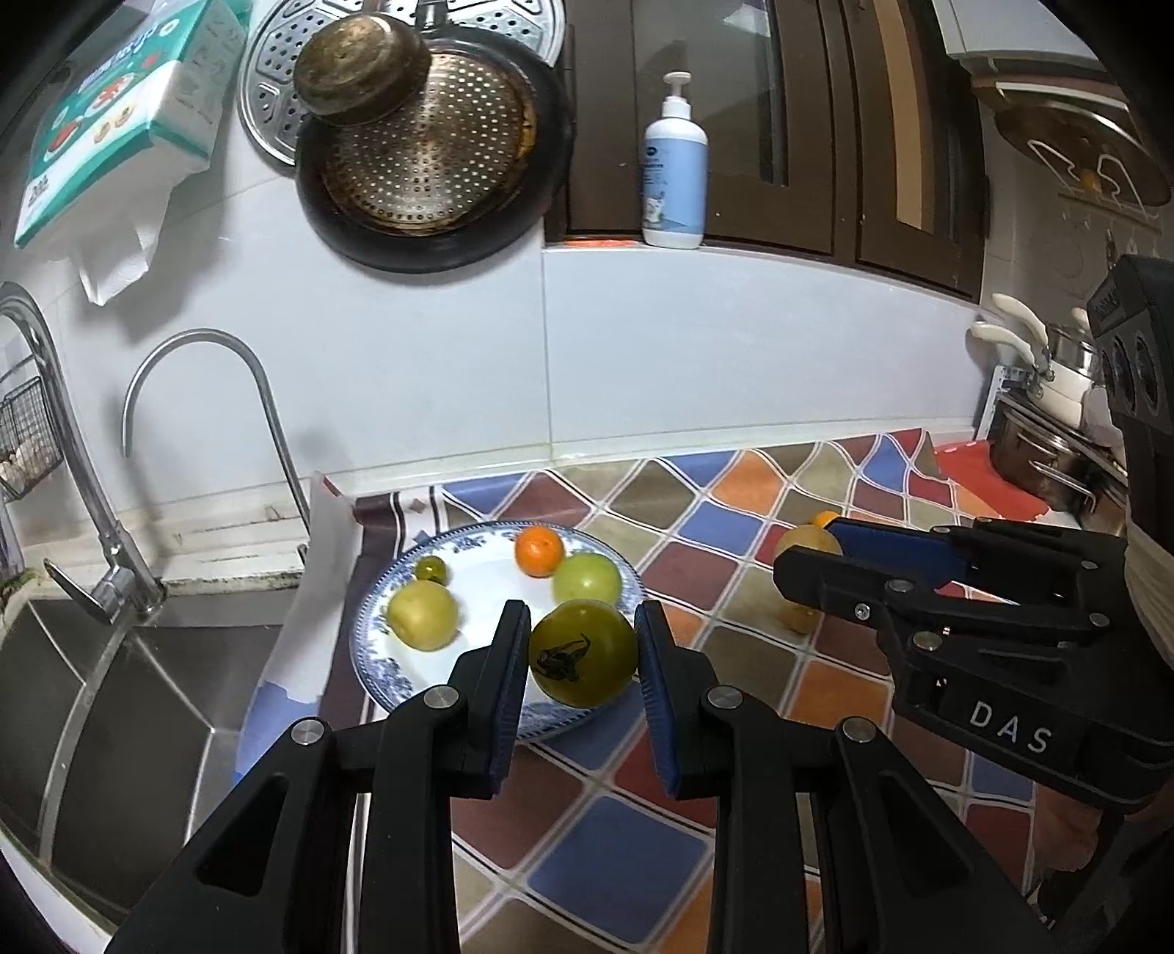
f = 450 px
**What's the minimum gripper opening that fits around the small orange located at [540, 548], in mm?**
About 38 mm, judging by the image.

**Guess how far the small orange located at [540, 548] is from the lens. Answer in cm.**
It's about 34 cm away.

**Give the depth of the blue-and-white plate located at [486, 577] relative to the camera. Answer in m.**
It's about 0.36 m away.

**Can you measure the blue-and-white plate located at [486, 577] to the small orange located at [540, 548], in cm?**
roughly 5 cm

